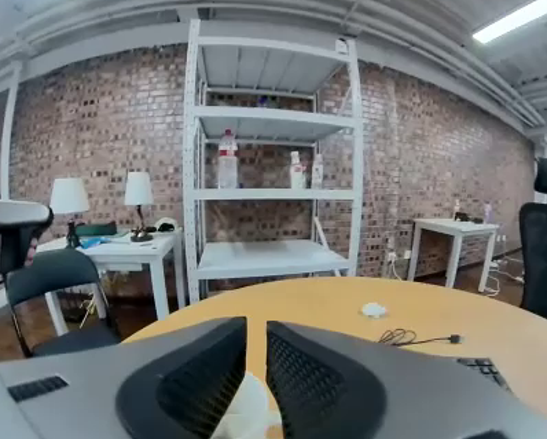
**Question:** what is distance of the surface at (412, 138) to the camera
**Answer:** It's about 180.7 cm away.

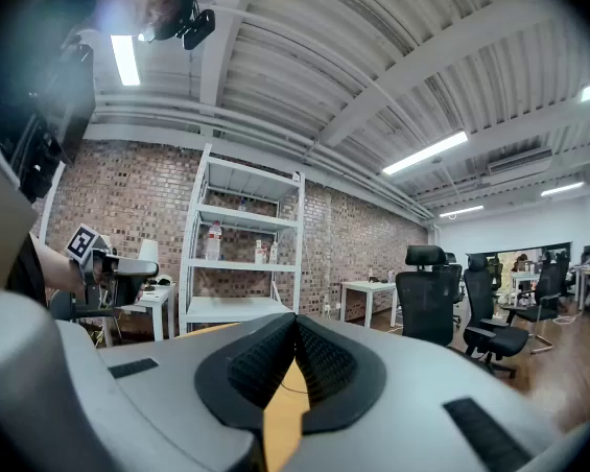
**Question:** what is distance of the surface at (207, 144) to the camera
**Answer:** It's about 111.3 cm away.

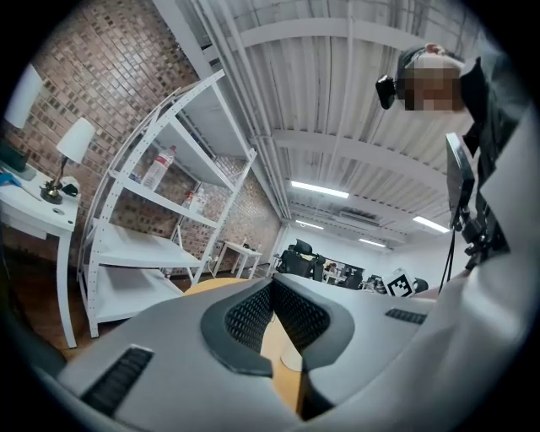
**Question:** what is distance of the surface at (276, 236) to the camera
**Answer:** It's about 562.3 cm away.

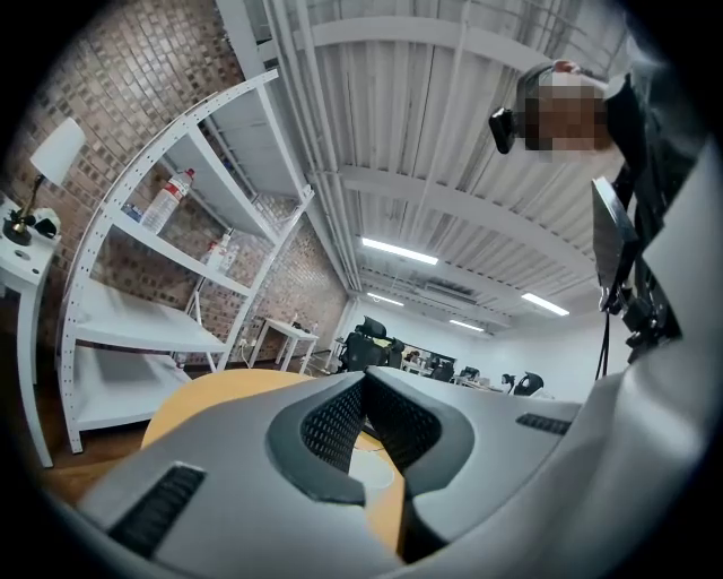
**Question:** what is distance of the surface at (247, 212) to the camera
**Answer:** It's about 78.5 cm away.

